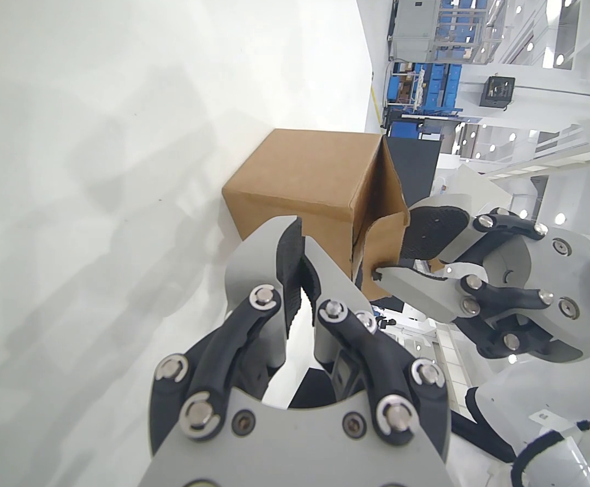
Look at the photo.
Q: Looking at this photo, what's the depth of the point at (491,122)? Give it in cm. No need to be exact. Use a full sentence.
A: From the viewpoint of this photo, the point at (491,122) is 683 cm away.
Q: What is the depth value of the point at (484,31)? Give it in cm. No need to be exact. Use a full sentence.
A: The point at (484,31) has a depth from the camera of 482 cm.
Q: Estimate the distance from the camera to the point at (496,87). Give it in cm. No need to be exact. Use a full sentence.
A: Measured from the camera, the point at (496,87) is 611 cm away.
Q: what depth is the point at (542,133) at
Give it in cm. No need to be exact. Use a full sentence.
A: Along the camera's viewing axis, the point at (542,133) is 697 cm out.
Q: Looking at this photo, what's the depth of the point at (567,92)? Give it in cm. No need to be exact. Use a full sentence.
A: From the viewpoint of this photo, the point at (567,92) is 579 cm away.
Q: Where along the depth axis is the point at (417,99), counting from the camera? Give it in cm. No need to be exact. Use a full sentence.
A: The z-distance from the camera to the point at (417,99) is 642 cm.
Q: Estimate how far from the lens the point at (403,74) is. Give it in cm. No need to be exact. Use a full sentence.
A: The photo places the point at (403,74) at a depth of 636 cm.
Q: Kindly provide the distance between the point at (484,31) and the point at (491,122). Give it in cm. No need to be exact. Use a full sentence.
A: In the real scene, the point at (484,31) and the point at (491,122) are separated by 273 cm, point to point.
